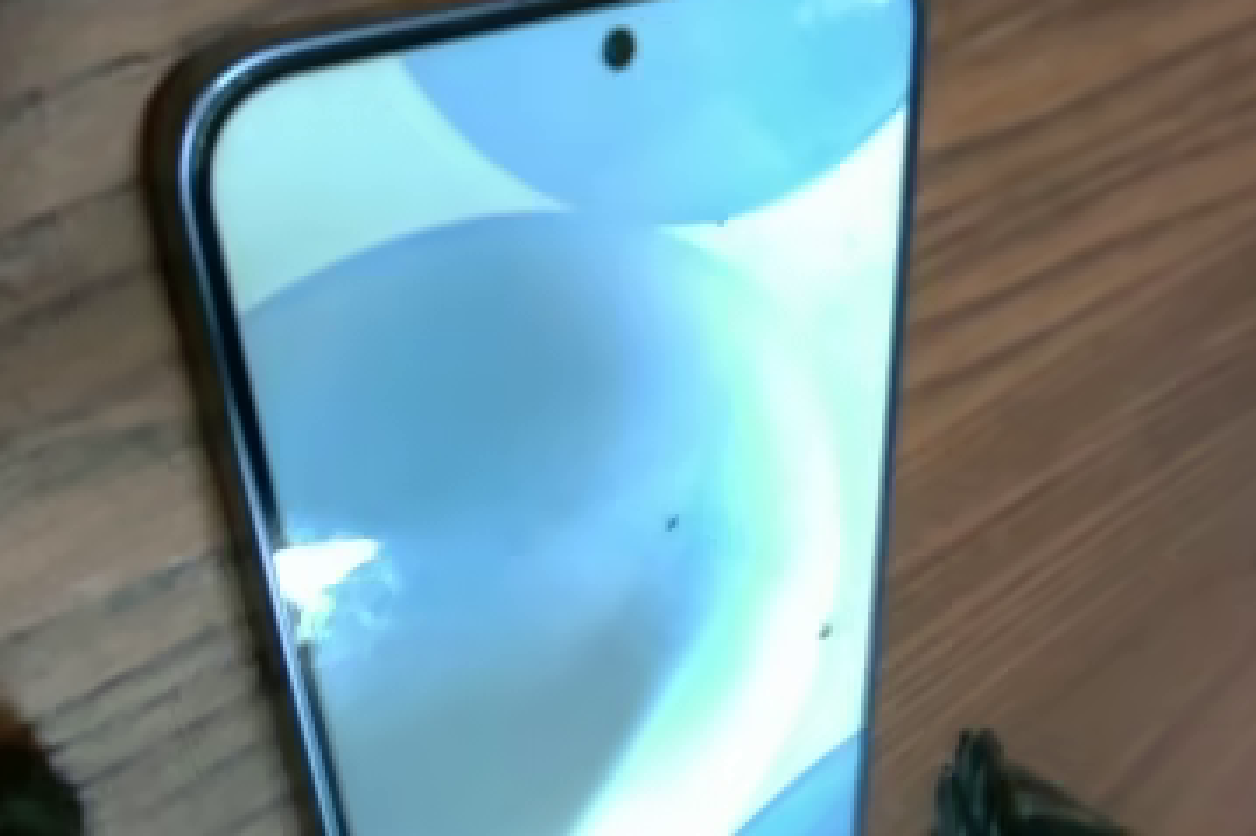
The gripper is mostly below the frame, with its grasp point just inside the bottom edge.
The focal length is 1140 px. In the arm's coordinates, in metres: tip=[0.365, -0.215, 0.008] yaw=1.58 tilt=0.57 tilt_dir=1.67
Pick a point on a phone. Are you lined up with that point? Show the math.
Phone: at (540, 204)
Where the gripper would land: (406, 705)
Error right in the picture ≈ 0.013 m
Error up in the picture ≈ 0.047 m
Picture right, in the arm's axes = (cos(yaw), sin(yaw)) = (cos(1.58), sin(1.58)) = (-0.009, 1.000)
Picture up, in the arm's axes = (-sin(yaw), cos(yaw)) = (-1.000, -0.009)
Move = error right × picture right + error up × picture up = 0.013 × (-0.009, 1.000) + 0.047 × (-1.000, -0.009) = (-0.047, 0.013) m
Goal = tip + move = (0.365, -0.215) + (-0.047, 0.013) = (0.318, -0.202) m
Distance to move = √((-0.047)² + 0.013²) = 0.049 m
Lined up (within 0.02 m)? 0.049 ≥ 0.02, so no
